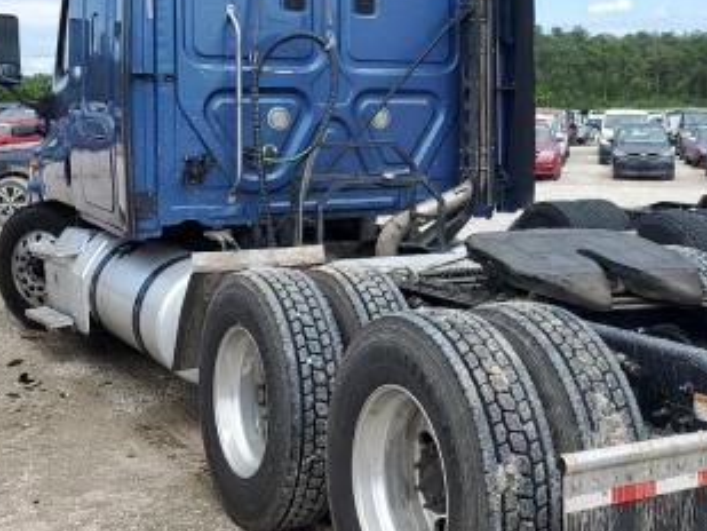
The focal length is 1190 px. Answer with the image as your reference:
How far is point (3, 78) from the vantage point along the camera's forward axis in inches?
319

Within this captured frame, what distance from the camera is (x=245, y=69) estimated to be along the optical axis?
616 centimetres

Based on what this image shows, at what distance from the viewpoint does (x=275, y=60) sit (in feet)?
20.3

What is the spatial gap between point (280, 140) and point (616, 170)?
24.0 meters

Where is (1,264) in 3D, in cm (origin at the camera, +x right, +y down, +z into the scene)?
(-254, -2, 895)

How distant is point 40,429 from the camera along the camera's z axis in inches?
252

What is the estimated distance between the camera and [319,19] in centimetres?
626

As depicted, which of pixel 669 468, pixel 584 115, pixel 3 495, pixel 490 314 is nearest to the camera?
pixel 669 468

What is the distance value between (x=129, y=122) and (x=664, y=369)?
3.46m

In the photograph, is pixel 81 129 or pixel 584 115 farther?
pixel 584 115

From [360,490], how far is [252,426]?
1286 mm

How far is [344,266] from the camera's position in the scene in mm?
4910

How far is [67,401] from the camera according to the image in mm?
6998

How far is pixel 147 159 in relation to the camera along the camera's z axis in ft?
20.1

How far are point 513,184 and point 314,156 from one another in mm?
1249

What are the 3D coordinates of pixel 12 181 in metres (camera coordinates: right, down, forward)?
(-4.84, -1.21, 17.53)

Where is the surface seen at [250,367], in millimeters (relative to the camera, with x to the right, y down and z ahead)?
(-415, 413, 4983)

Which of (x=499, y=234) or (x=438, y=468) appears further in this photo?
(x=499, y=234)

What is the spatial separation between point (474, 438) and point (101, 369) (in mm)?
5058

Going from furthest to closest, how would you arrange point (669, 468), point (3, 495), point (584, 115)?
point (584, 115) > point (3, 495) > point (669, 468)

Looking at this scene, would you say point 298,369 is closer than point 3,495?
Yes

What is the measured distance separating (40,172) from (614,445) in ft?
21.1

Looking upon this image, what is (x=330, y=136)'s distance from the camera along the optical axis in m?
6.41
